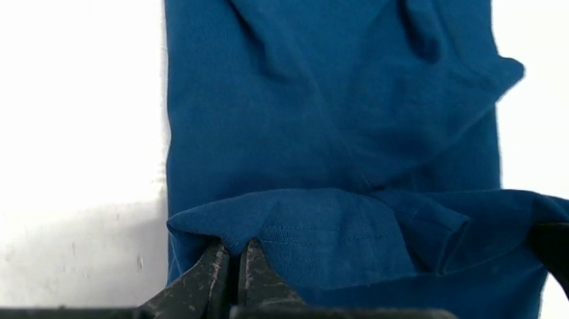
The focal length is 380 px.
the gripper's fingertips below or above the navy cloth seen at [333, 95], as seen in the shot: below
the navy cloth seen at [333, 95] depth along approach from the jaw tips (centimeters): 10
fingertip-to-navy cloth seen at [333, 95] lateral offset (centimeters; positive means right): 5
